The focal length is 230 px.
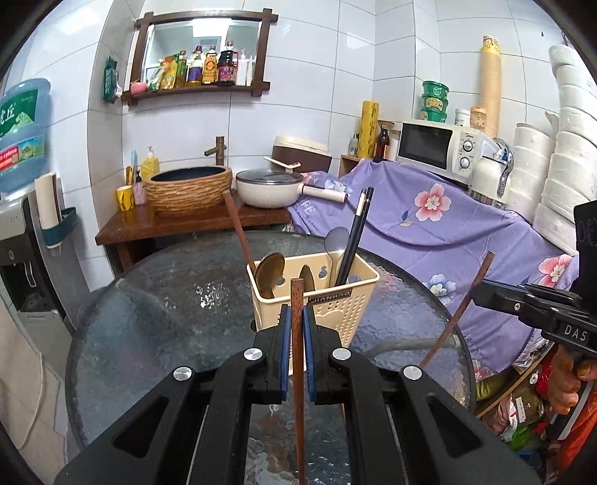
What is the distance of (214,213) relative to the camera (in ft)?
2.734

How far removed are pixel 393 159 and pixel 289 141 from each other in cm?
55.6

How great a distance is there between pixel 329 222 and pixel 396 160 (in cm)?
55.7

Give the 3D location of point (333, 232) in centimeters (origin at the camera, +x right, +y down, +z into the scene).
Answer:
(4.5, -2.4, 28.9)

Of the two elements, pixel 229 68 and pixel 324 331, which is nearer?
pixel 324 331

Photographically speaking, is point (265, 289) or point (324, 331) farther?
point (265, 289)

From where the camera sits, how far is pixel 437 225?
0.735 meters

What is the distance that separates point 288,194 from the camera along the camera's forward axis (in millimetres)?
871

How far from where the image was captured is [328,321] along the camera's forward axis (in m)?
0.258

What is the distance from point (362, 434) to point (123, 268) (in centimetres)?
99.9

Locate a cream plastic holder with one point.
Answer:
(317, 302)

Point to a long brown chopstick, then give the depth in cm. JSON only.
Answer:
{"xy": [238, 231], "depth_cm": 22.9}

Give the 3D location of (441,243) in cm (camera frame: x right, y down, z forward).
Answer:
(50.7, -2.7, 69.7)

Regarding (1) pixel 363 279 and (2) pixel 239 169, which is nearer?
(1) pixel 363 279

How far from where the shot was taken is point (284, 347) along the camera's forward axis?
0.087 metres

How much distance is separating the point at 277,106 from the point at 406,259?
39.94 inches

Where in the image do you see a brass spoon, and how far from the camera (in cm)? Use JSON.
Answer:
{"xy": [269, 269], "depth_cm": 25.1}

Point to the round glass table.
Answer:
(149, 317)

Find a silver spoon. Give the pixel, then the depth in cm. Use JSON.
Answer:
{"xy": [335, 240], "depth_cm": 29.1}

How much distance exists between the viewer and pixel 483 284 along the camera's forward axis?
0.126 metres

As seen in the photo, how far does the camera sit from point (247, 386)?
0.068 metres

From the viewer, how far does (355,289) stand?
0.806ft
